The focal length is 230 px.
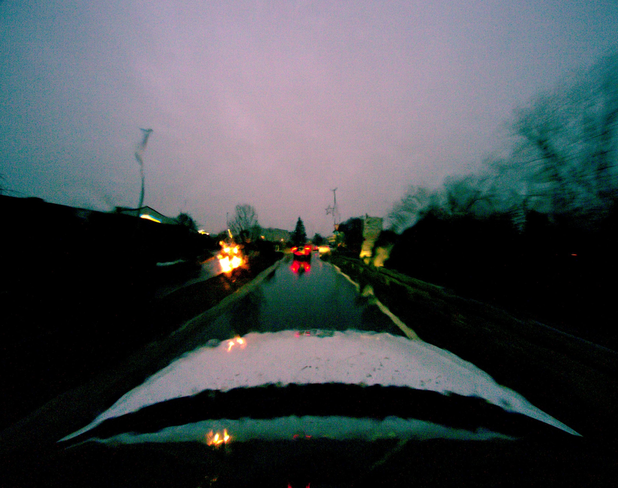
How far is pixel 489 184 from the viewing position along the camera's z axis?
7667 millimetres

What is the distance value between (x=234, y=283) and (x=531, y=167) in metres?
10.2

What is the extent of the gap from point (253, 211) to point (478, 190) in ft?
33.9

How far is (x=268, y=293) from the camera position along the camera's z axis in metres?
7.07

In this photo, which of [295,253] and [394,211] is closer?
[394,211]

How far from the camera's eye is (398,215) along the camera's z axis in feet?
51.7

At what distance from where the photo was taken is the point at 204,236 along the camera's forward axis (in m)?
26.4

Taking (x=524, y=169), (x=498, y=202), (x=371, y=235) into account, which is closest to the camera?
(x=524, y=169)

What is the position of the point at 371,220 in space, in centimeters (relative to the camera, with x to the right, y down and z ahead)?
(322, -124, 1287)

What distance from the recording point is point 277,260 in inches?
806

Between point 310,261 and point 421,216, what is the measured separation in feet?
54.7

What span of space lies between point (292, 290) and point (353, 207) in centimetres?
2124

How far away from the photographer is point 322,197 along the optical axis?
2757cm

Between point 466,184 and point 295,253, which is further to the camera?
point 295,253

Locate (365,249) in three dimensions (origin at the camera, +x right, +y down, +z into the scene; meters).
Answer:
(2.91, 0.39, 12.86)

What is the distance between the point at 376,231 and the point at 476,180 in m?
5.44

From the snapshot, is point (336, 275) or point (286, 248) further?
point (286, 248)

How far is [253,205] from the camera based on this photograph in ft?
39.4

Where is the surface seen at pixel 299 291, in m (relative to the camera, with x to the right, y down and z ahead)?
(-0.47, 1.58, 7.62)

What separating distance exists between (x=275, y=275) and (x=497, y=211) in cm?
1562

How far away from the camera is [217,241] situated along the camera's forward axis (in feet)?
169

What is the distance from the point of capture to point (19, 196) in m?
9.09

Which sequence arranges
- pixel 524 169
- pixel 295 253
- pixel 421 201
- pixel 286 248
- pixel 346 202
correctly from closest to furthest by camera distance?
pixel 524 169
pixel 421 201
pixel 295 253
pixel 346 202
pixel 286 248
